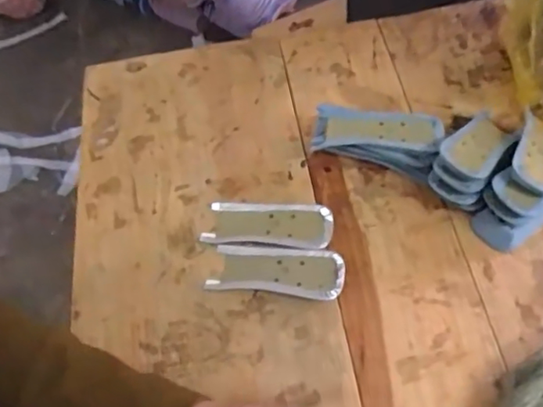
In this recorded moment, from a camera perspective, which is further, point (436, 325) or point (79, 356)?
point (436, 325)

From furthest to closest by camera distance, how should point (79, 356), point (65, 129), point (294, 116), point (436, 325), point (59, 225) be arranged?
point (65, 129) > point (59, 225) > point (294, 116) > point (436, 325) > point (79, 356)

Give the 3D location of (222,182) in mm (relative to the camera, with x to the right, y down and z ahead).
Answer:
(-49, -21, 566)

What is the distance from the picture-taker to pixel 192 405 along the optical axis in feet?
0.993

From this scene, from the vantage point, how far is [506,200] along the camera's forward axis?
1.603ft

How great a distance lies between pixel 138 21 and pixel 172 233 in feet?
4.537

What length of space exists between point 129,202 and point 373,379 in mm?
284

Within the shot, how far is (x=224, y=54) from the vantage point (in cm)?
66.0

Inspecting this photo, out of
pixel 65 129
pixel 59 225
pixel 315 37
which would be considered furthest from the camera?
pixel 65 129

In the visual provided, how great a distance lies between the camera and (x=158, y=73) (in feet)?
2.117

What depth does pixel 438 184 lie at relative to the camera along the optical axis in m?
0.511

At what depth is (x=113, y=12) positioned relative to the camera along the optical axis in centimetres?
178.8

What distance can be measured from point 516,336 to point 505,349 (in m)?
0.017

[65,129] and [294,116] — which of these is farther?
[65,129]

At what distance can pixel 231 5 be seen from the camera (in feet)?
5.180

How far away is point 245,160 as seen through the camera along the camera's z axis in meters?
0.581

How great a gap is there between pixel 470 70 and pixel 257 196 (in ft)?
0.915

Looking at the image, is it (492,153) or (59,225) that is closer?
(492,153)

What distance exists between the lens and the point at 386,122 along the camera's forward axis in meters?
0.536

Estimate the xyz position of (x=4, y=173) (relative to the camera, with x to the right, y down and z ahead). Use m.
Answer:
(-0.693, -0.078, 1.474)

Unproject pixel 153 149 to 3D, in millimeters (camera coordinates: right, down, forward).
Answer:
(-123, -57, 592)

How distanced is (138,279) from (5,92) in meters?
1.344

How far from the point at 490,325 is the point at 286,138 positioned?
0.868ft
